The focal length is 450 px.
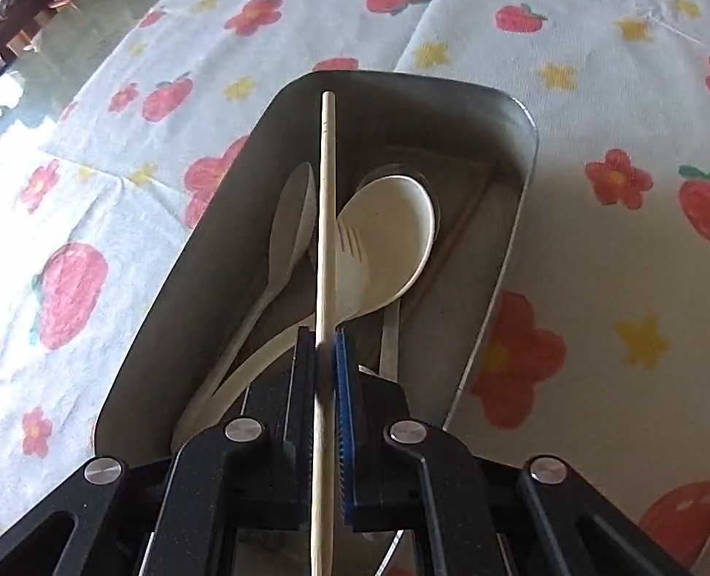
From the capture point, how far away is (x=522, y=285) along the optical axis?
0.619ft

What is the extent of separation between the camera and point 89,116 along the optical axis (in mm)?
339

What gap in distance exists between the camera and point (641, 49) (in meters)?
0.22

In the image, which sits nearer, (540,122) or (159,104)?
(540,122)

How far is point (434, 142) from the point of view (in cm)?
21.3

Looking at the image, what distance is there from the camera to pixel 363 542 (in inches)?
6.40

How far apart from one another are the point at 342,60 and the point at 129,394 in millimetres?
241

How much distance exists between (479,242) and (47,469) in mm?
275

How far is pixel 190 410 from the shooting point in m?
0.19

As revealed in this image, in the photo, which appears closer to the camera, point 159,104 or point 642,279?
point 642,279

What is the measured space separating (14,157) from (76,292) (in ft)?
0.80

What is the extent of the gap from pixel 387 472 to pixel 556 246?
15.1 centimetres

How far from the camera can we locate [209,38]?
332 mm

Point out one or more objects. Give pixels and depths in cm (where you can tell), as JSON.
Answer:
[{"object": "grey metal tray", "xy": [519, 193]}, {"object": "wooden chopstick", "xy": [325, 208], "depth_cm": 14.7}]

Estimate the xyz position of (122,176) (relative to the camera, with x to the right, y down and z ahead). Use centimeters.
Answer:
(-16.8, -7.8, 28.7)

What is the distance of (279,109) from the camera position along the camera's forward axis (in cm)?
19.7

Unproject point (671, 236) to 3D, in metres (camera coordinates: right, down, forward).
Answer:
(0.152, -0.019, 0.176)
